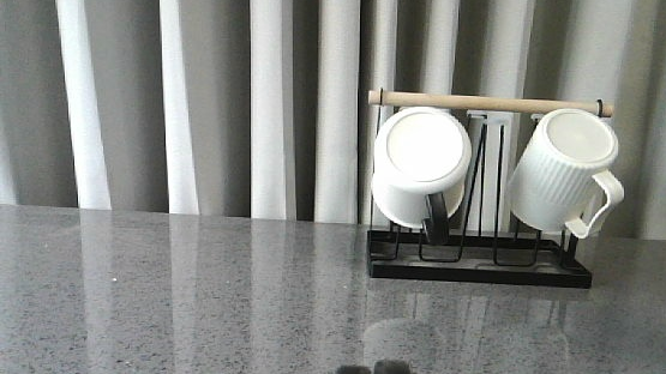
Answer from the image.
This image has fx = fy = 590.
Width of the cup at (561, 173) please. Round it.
4 inches.
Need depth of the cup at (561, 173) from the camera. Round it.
21 inches.
